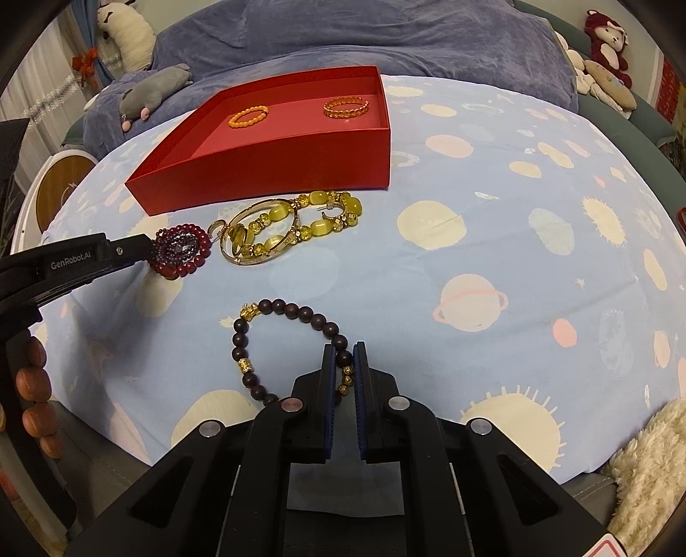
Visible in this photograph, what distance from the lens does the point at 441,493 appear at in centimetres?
4.4

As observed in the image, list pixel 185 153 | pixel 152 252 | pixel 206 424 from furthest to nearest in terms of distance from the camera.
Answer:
pixel 185 153 > pixel 152 252 > pixel 206 424

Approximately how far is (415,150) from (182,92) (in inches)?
48.45

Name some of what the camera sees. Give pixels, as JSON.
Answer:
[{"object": "fluffy cream fabric", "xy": [648, 471]}, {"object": "dark brown bead bracelet", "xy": [275, 330]}, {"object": "wooden bead bracelet", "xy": [250, 380]}]

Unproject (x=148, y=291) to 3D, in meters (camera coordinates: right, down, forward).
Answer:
(-0.150, 0.002, 0.163)

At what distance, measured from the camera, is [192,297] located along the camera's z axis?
0.512 ft

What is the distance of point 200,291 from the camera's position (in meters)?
0.157

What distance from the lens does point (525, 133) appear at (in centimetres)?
23.9

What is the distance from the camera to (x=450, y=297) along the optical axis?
136mm

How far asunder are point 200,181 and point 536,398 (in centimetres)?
26.9

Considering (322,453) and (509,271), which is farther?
(509,271)

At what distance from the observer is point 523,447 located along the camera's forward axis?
3.49 inches

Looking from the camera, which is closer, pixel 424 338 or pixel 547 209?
pixel 424 338

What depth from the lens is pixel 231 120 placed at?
0.300 m

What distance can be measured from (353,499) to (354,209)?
168 millimetres

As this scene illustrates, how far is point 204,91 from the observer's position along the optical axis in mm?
713

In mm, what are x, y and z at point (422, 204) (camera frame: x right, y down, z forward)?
(55, -60, 176)

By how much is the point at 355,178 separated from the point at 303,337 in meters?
0.117
